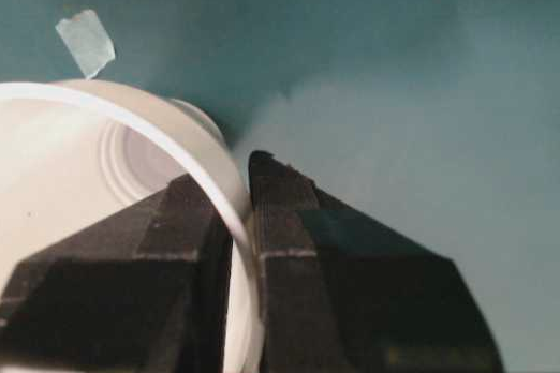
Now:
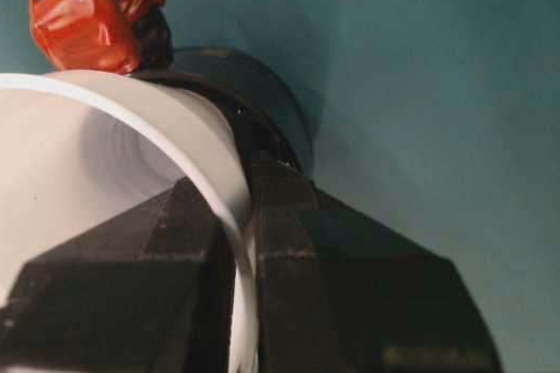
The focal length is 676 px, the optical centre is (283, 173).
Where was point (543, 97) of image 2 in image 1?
out of view
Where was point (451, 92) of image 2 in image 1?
out of view
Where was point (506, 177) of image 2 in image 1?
out of view
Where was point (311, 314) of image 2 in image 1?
on the gripper
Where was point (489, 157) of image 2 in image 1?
out of view
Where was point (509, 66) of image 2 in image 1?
out of view
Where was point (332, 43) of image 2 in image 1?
out of view
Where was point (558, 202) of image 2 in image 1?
out of view
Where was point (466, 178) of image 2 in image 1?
out of view
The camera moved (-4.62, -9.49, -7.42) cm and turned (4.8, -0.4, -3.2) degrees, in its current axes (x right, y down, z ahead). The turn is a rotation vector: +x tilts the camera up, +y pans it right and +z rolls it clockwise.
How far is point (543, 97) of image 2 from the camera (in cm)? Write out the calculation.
In image 1: out of view, so can't triangulate
Depth ≈ 22.3 cm
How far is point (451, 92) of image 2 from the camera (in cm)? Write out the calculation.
In image 1: out of view, so can't triangulate
Depth ≈ 22.4 cm
